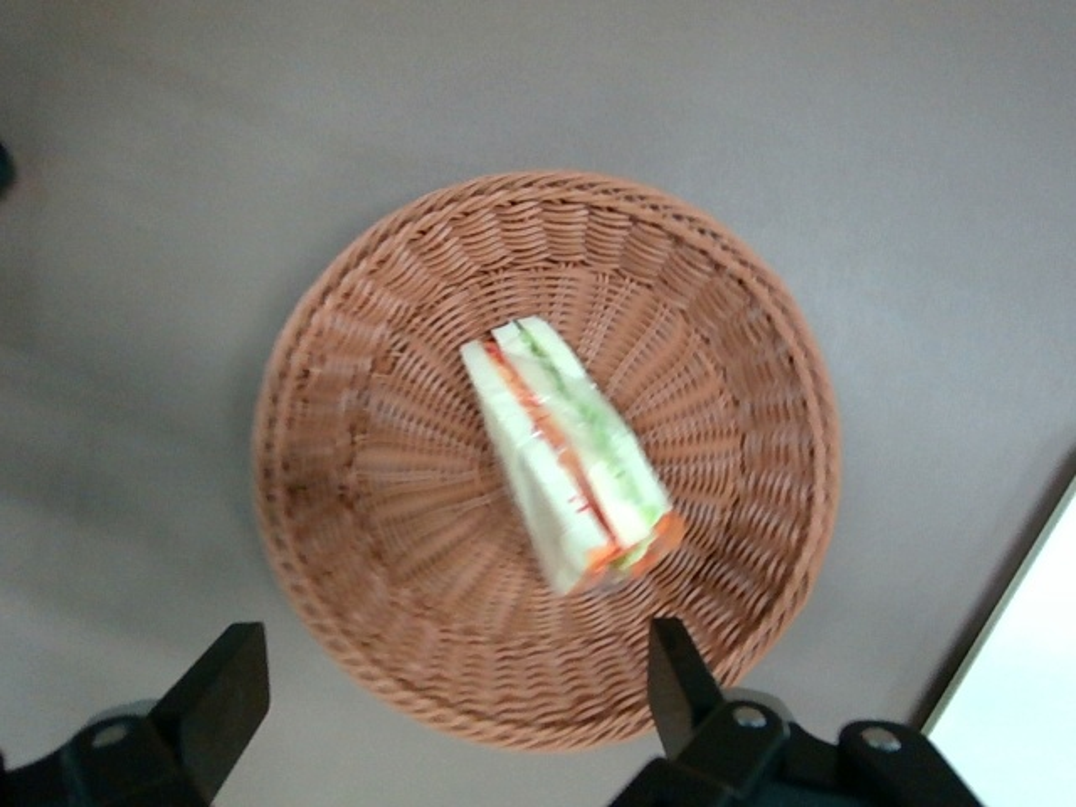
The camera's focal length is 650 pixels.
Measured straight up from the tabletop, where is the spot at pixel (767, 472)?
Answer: Its height is 1.0in.
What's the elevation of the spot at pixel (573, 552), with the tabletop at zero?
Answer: It's 5.0in up.
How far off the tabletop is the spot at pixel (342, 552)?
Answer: Its height is 1.2in.
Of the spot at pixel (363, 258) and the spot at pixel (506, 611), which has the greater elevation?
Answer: It's the spot at pixel (363, 258).
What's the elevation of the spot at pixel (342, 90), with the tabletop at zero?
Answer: Its height is 0.0in.
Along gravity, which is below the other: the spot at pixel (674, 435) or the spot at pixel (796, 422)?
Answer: It's the spot at pixel (674, 435).
